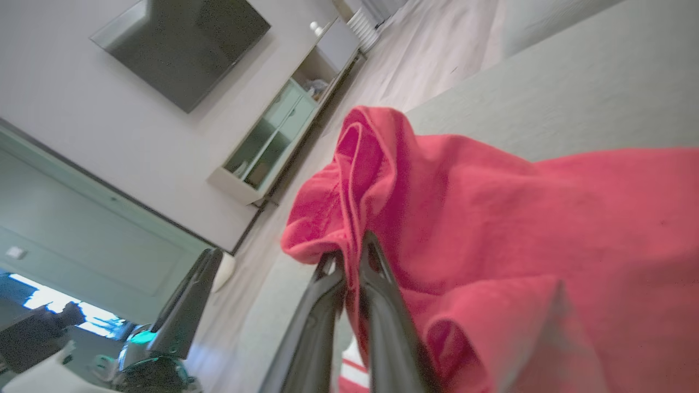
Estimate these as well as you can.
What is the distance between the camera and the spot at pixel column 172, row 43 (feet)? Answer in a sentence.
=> In camera coordinates, the spot at pixel column 172, row 43 has a depth of 6.3ft.
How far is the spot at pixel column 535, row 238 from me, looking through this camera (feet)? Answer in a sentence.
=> The spot at pixel column 535, row 238 is at a depth of 0.4ft.
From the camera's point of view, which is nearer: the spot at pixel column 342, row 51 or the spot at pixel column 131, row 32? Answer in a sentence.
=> Between the spot at pixel column 342, row 51 and the spot at pixel column 131, row 32, the one more in the foreground is the spot at pixel column 131, row 32.
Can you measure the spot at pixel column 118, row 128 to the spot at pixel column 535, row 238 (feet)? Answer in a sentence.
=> The distance of the spot at pixel column 118, row 128 from the spot at pixel column 535, row 238 is about 7.8ft.
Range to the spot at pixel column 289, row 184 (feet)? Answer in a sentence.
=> From the lens, the spot at pixel column 289, row 184 is about 7.4ft away.
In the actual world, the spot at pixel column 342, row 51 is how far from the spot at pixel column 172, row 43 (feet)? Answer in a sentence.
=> Between the spot at pixel column 342, row 51 and the spot at pixel column 172, row 43, the distance is 4.7ft.
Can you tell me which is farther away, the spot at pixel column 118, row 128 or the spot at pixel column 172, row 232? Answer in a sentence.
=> Between the spot at pixel column 118, row 128 and the spot at pixel column 172, row 232, the more distant from the lens is the spot at pixel column 172, row 232.
